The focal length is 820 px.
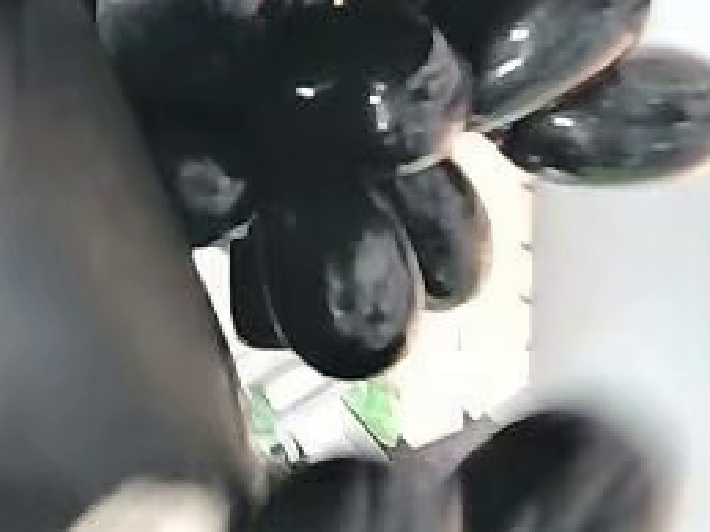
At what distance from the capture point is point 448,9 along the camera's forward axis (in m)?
0.104

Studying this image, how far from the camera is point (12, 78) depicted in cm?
5.5

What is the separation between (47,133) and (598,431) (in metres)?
0.065

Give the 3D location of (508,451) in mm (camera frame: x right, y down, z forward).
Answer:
(15, 19, 94)

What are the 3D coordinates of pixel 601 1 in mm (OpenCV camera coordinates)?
(28, -31, 102)

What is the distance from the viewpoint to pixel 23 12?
0.183ft

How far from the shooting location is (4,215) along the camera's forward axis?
58mm

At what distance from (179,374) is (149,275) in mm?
11

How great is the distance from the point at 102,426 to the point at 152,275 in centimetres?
1.4

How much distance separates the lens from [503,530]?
0.090 m

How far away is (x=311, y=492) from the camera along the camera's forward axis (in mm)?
91

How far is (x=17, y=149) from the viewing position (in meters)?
0.057

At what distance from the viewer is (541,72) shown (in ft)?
0.335

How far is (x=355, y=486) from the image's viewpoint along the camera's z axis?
9.0 centimetres

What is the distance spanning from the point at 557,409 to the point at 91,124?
6.0 cm

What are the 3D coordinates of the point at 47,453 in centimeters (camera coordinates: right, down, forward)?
(-2.7, 1.7, 7.1)

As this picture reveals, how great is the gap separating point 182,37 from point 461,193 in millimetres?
40
